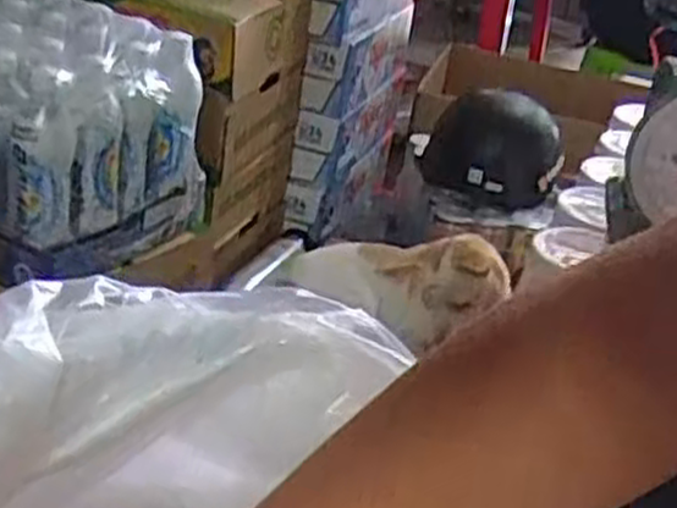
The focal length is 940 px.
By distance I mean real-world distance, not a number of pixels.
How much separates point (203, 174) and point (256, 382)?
0.718 m

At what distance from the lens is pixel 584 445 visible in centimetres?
29.5

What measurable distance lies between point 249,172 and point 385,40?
1.782ft

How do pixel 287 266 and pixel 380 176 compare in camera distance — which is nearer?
pixel 287 266

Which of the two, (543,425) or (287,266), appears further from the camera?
(287,266)

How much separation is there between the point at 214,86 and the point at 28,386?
0.827 meters

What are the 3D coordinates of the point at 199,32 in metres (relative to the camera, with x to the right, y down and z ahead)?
(-0.170, -0.272, 1.139)

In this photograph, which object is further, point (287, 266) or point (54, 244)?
point (287, 266)

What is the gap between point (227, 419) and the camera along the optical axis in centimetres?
42.1

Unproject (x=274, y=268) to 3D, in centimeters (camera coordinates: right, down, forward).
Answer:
(-9.3, 2.0, 135.4)

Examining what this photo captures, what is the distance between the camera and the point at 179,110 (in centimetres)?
102.7

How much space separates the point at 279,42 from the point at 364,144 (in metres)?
0.429

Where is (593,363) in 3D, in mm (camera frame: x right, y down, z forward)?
(75, 32, 287)

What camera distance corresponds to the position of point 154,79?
0.980 meters

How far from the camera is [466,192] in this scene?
1468 mm

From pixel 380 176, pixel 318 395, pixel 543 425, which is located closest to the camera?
pixel 543 425

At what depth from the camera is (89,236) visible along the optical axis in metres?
0.976

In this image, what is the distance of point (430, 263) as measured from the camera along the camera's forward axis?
4.020ft

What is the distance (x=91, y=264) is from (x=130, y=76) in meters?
0.200

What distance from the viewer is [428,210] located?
1.453m

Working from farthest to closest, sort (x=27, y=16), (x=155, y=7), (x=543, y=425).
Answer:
(x=155, y=7), (x=27, y=16), (x=543, y=425)

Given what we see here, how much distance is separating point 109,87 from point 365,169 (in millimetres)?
787

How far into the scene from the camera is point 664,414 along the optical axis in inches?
11.43
